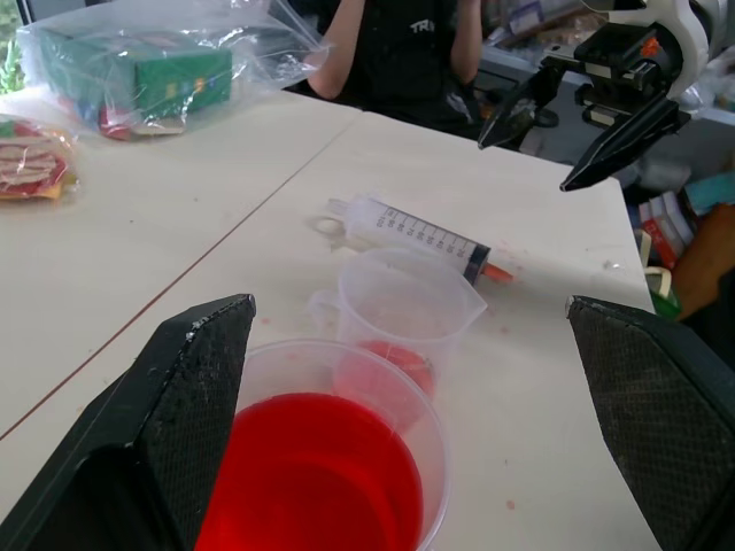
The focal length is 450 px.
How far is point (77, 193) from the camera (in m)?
0.39
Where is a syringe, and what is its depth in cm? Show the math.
Location: (371, 220)
Opposite edges: (329, 207), (508, 273)
Size in the image = sqrt((508 - 329)^2 + (273 - 207)^2) = 191 px
True size ≈ 17.9 cm
Distance = focal length * true size / size in the image = 450 * 17.9 / 191 = 42.2 cm
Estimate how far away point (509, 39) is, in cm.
140.7
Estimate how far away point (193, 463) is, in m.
0.07
